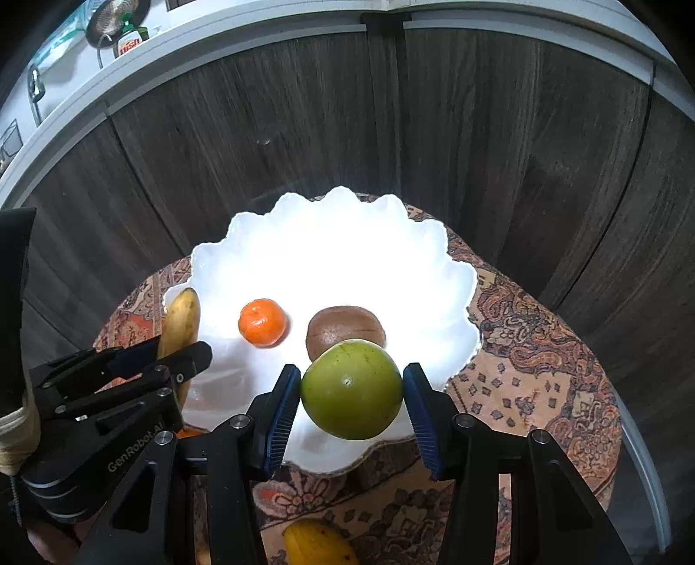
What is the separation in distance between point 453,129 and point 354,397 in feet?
1.220

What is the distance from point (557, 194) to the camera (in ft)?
0.690

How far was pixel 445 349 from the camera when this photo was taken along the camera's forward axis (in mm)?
192

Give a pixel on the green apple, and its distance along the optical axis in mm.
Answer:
(351, 388), 100 mm

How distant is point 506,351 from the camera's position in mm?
220

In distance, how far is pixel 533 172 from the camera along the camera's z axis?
0.226m

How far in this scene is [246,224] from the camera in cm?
28.8

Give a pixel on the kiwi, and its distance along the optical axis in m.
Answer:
[343, 328], 0.201 m

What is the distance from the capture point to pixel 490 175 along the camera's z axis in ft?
0.954

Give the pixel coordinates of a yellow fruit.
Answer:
(319,545)

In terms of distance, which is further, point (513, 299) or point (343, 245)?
point (343, 245)

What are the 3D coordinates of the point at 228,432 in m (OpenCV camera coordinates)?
(-0.036, 0.039, 0.065)

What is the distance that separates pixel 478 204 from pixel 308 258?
0.253 m

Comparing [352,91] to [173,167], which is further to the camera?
[352,91]

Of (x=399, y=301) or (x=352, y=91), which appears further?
(x=352, y=91)

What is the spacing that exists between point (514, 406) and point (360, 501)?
0.499 ft

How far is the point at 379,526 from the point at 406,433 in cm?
9.6

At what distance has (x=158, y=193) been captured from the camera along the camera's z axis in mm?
311

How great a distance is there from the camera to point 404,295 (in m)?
0.258

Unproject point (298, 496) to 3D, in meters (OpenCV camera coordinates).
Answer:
(-0.043, 0.160, 0.170)
